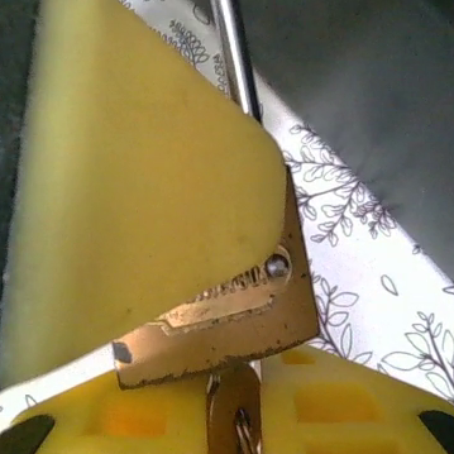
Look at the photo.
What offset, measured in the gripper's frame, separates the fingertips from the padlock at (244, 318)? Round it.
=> Right: 0 cm, up: 3 cm, back: 2 cm
